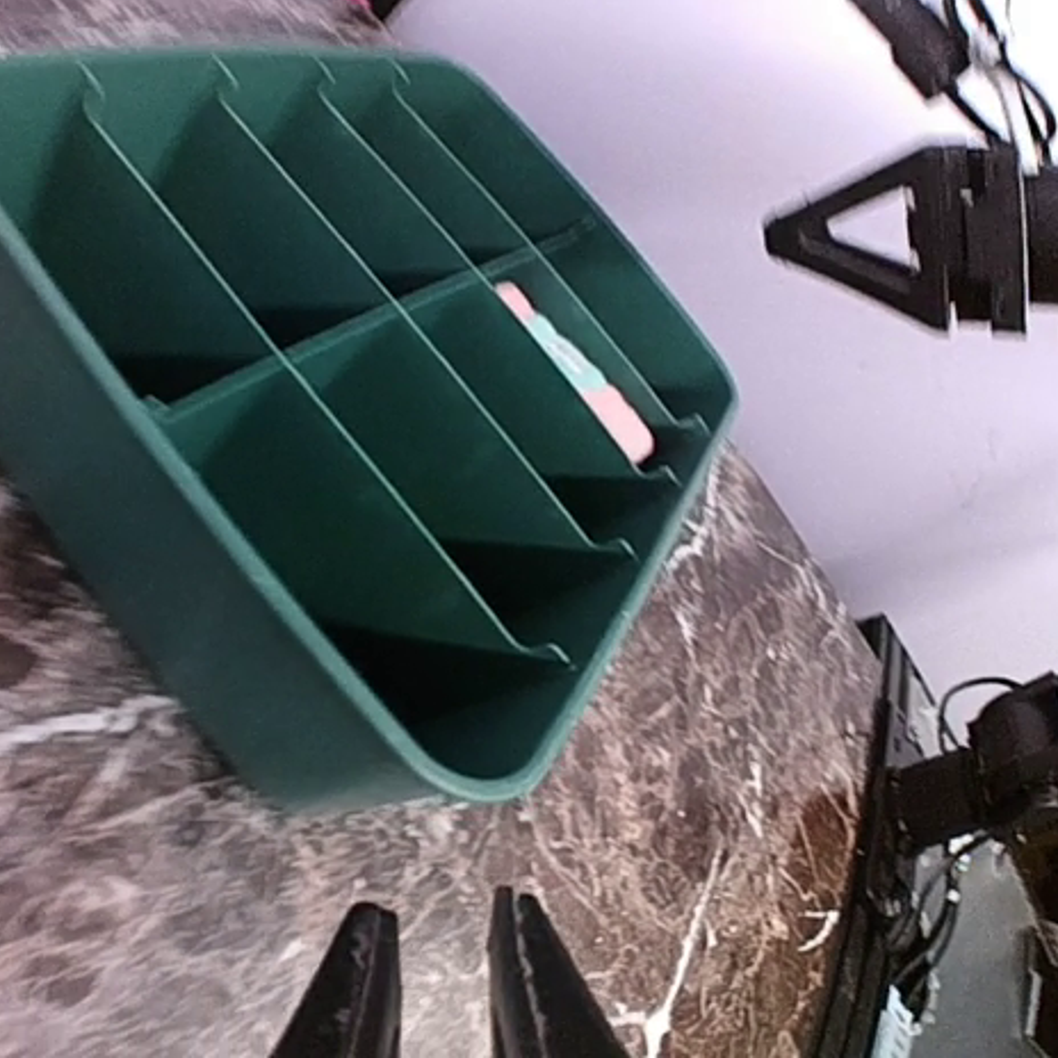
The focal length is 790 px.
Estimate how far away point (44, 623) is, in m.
0.198
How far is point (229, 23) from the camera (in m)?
0.413
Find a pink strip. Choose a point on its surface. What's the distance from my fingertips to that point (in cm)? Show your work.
Where the fingertips would meet: pixel (444, 922), depth ≈ 9.0 cm
Pink strip: pixel (573, 372), depth ≈ 31.9 cm
Forward = object depth − fingertip depth = 31.9 − 9.0 = 22.9 cm
Right of the fingertips ≈ 5.8 cm
Down from the fingertips ≈ -11.1 cm
Total distance = √(forward² + right² + down²) = √(22.9² + 5.8² + (-11.1)²) = 26.1 cm
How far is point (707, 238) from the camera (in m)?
0.587
